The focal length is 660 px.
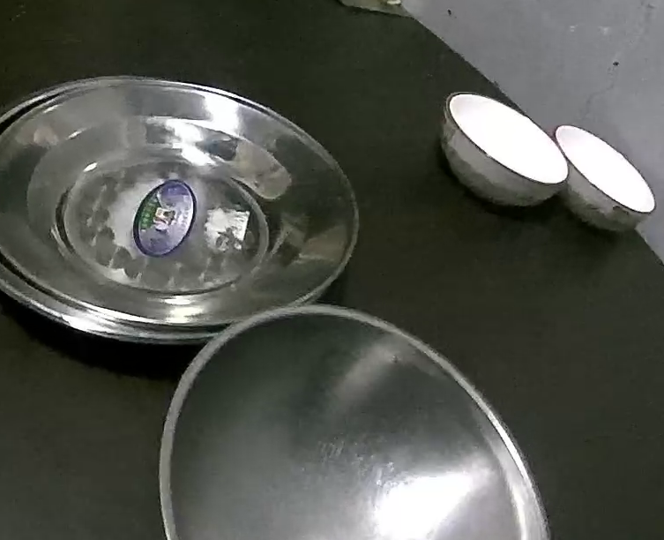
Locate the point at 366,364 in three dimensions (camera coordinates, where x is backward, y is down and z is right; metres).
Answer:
(-0.212, 0.030, 0.011)

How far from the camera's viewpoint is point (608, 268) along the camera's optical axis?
41.4 centimetres

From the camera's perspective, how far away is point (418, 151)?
41.6 cm

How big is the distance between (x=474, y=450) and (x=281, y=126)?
7.05 inches

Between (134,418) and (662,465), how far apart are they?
27.0cm

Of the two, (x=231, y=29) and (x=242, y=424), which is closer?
(x=242, y=424)

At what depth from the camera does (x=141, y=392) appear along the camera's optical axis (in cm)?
22.9

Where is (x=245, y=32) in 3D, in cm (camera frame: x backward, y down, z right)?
(-45.6, -17.4, -5.5)

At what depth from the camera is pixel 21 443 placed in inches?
7.82

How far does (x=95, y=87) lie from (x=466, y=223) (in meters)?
0.215

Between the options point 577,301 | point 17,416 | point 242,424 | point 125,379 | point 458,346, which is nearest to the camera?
point 242,424

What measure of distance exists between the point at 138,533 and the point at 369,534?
0.247 feet

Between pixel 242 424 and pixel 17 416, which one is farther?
pixel 17 416

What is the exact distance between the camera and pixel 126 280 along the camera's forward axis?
9.92 inches

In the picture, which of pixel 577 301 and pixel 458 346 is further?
pixel 577 301

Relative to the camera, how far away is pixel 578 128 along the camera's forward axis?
0.457 meters

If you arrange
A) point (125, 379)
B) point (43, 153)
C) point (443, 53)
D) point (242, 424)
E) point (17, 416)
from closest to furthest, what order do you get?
point (242, 424) → point (17, 416) → point (125, 379) → point (43, 153) → point (443, 53)

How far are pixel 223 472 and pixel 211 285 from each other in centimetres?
10.5

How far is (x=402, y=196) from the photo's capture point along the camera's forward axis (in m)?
0.374

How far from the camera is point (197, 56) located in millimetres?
410

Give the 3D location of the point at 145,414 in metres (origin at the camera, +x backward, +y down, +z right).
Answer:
(-0.225, 0.051, -0.066)

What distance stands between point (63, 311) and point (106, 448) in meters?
0.049

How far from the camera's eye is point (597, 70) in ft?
1.547
